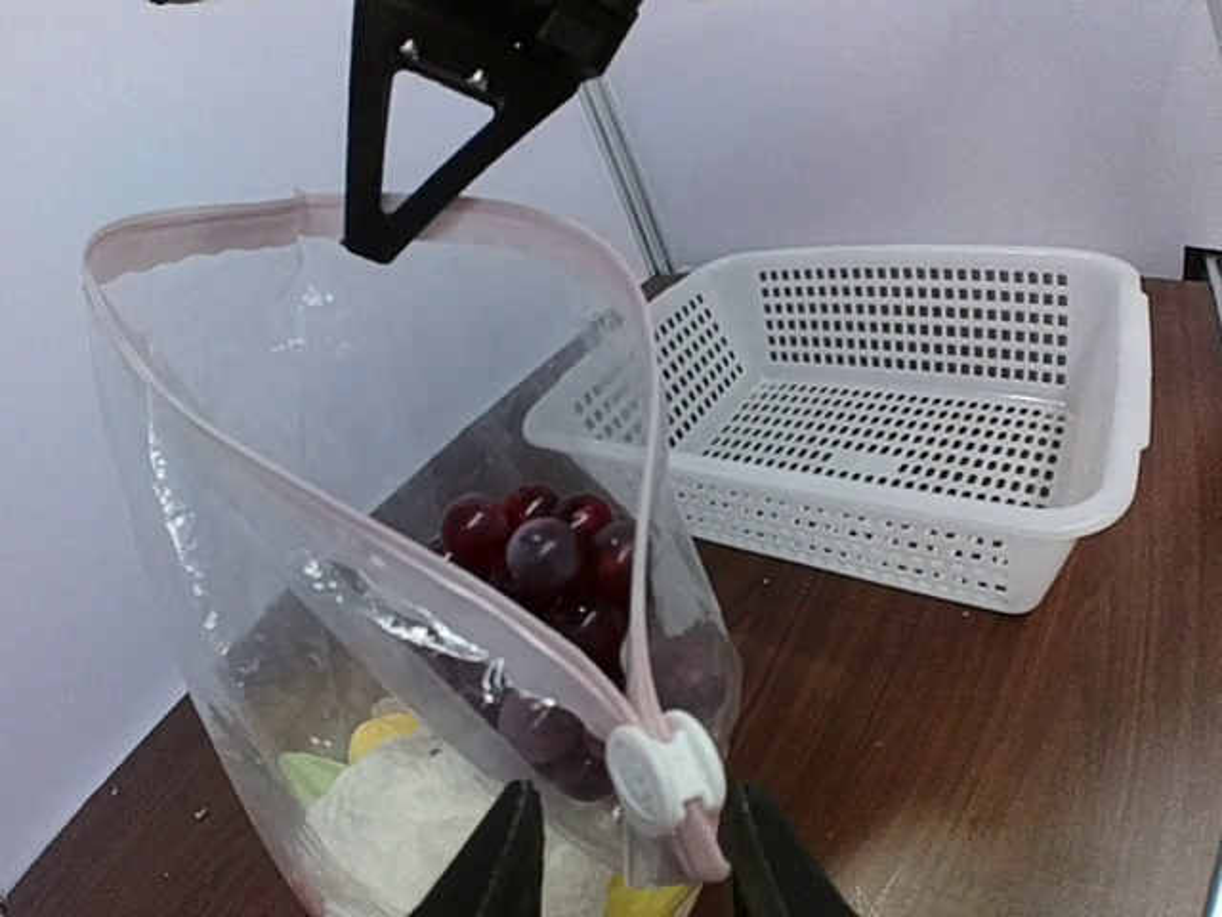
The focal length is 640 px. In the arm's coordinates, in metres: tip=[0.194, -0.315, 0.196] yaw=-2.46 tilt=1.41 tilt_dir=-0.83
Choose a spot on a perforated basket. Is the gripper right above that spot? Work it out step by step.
Perforated basket: at (919, 419)
Where the gripper would land: below the image
Error right in the image ~ 0.152 m
Error up in the image ~ 0.327 m
Image right, in the arm's axes = (cos(yaw), sin(yaw)) = (cos(-2.46), sin(-2.46)) = (-0.777, -0.630)
Image up, in the arm's axes = (-sin(yaw), cos(yaw)) = (0.630, -0.777)
Move = error right * image right + error up * image up = 0.152 * (-0.777, -0.630) + 0.327 * (0.630, -0.777) = (0.088, -0.350) m
Goal = tip + move = (0.194, -0.315) + (0.088, -0.350) = (0.282, -0.665) m
Length of the move = sqrt(0.088**2 + (-0.350)**2) = 0.361 m
Lined up (within 0.02 m)? 0.361 >= 0.02, so no
